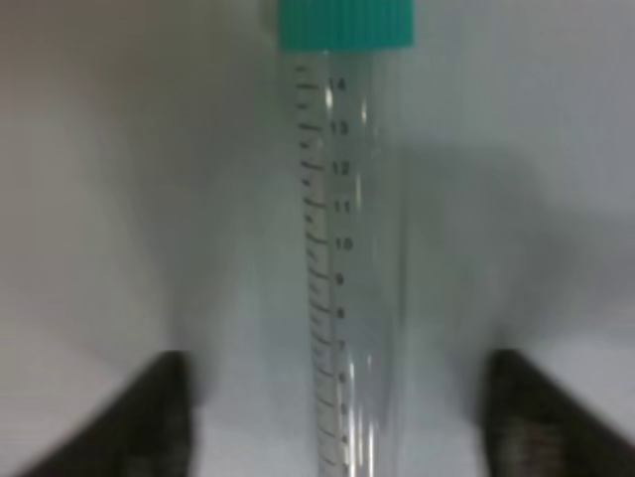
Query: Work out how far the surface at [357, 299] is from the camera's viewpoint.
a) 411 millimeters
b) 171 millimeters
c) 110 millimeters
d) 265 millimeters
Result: c
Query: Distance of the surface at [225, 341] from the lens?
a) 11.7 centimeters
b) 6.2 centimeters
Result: a
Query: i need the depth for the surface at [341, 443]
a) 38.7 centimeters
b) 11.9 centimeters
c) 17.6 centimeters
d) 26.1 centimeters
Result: b
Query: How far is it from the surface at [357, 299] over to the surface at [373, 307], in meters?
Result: 0.004 meters
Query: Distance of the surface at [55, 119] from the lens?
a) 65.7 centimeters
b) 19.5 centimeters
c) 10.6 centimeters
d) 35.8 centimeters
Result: c
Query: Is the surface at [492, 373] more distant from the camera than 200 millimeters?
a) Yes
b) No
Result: b
